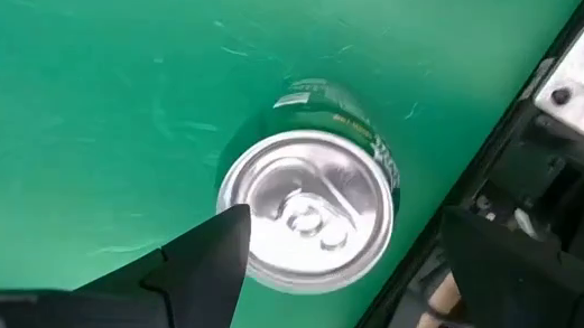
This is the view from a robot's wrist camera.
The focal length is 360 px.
### Report the depth value at the green can at 309,215.
A. 6.7 centimetres
B. 11.6 centimetres
B. 11.6 centimetres

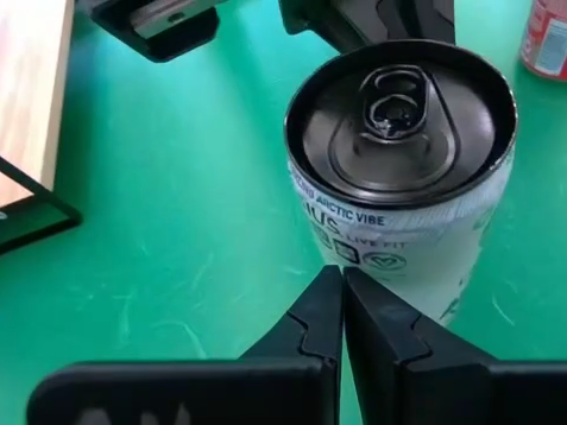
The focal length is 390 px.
### Report the depth value at pixel 200,233.
A. 262.4 centimetres
B. 126.3 centimetres
C. 60.8 centimetres
D. 29.2 centimetres
D. 29.2 centimetres

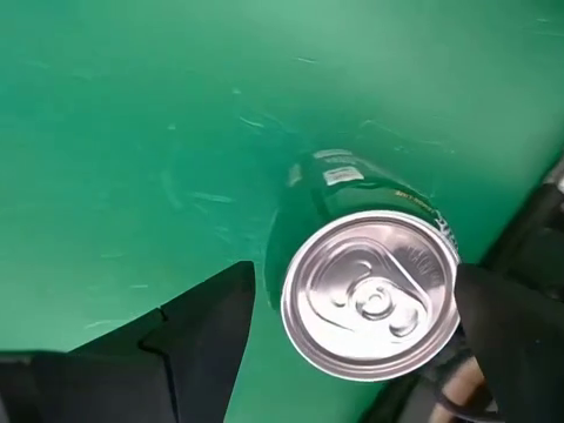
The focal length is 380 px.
### Report the depth value at the green canned beverage at 370,293.
A. 11.1 centimetres
B. 2.5 centimetres
C. 5.2 centimetres
A. 11.1 centimetres

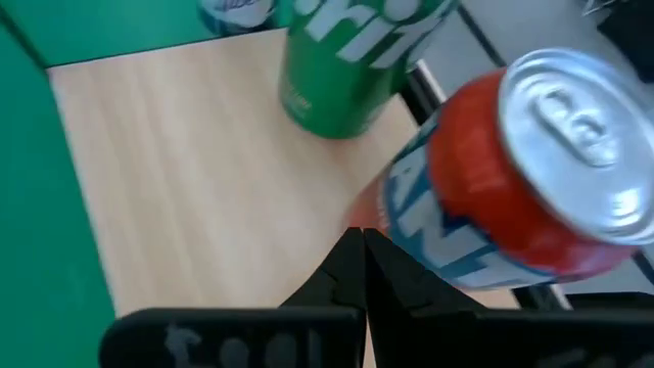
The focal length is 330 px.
### Report the depth value at pixel 182,79.
A. 57.7 centimetres
B. 19.5 centimetres
C. 40.2 centimetres
D. 28.0 centimetres
B. 19.5 centimetres

